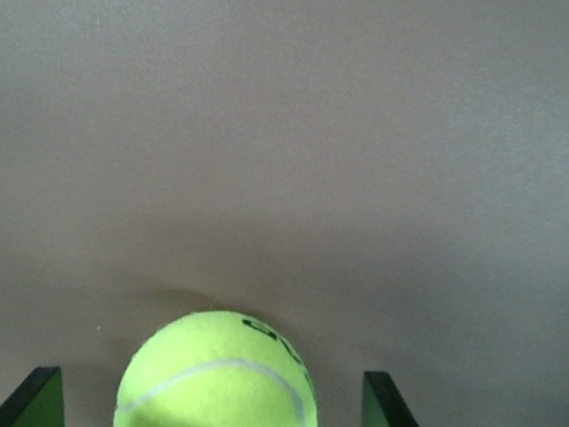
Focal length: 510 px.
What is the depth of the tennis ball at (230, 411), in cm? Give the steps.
Real size ≈ 6.2 cm
Edge pixels: (115, 411), (316, 411)
Size in pixels = 316 − 115 = 201 px
Depth = focal length × real size / size in pixels = 510 × 6.2 / 201 = 15.7 cm
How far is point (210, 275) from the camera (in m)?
0.193
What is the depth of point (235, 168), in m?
0.189
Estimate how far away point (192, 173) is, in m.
0.188
